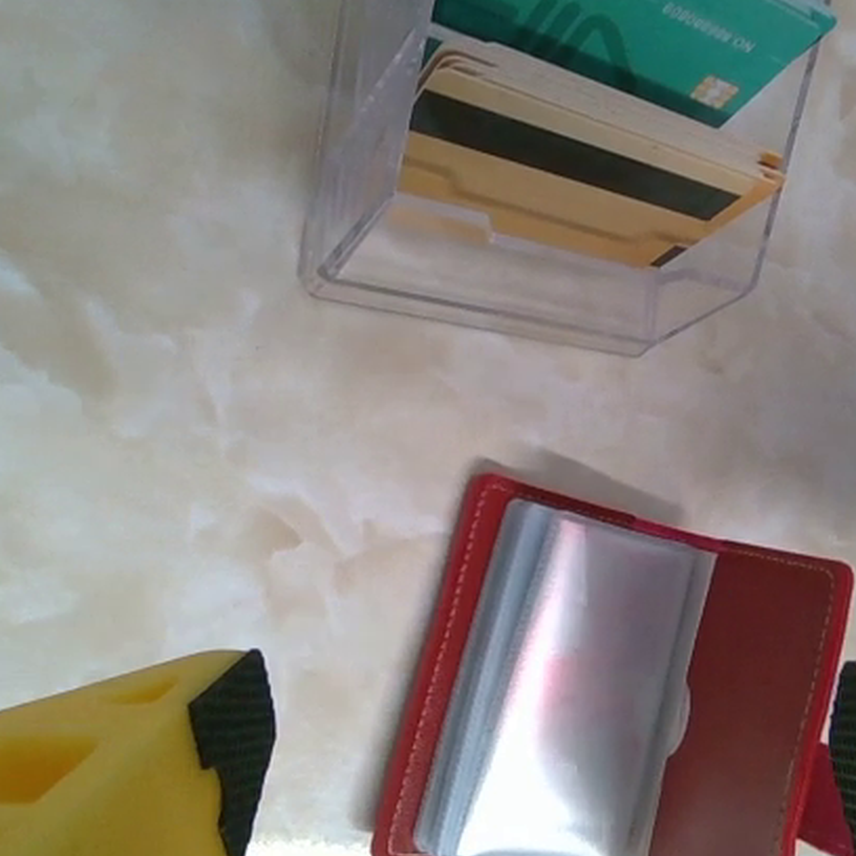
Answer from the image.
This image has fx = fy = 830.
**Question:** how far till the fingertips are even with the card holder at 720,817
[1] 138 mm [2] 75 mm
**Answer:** 2

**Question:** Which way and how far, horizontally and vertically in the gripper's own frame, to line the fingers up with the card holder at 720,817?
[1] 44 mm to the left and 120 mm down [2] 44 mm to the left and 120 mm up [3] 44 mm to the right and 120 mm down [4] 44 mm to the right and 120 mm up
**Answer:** 3

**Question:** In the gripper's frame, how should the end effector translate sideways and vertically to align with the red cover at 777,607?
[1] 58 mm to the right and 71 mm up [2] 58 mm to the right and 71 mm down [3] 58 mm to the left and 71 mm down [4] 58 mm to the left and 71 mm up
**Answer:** 2

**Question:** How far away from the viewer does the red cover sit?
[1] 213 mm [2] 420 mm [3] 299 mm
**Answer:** 1

